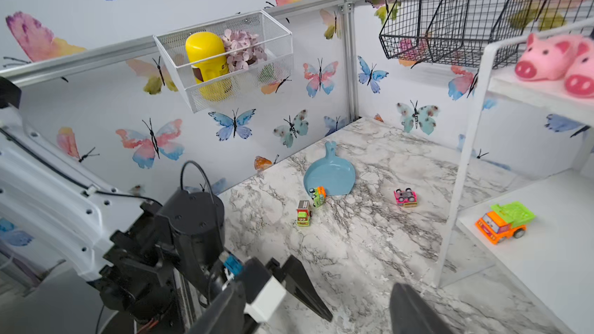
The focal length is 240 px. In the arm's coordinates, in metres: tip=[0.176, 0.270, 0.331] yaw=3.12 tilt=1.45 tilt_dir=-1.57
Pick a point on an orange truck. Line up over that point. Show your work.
Orange truck: pixel (505, 220)
Going straight down, the gripper lands: below the picture
Offset right in the picture ≈ 0.197 m
Offset up in the picture ≈ 0.138 m
Picture right, in the arm's axes = (cos(yaw), sin(yaw)) = (cos(3.12), sin(3.12)) = (-1.000, 0.022)
Picture up, in the arm's axes = (-sin(yaw), cos(yaw)) = (-0.022, -1.000)
Move = offset right × picture right + offset up × picture up = 0.197 × (-1.000, 0.022) + 0.138 × (-0.022, -1.000) = (-0.200, -0.134) m
Goal = tip + move = (0.176, 0.270) + (-0.200, -0.134) = (-0.024, 0.136) m
Distance to move = √((-0.200)² + (-0.134)²) = 0.241 m
Lined up before the move (within 0.02 m)? 0.241 ≥ 0.02, so no
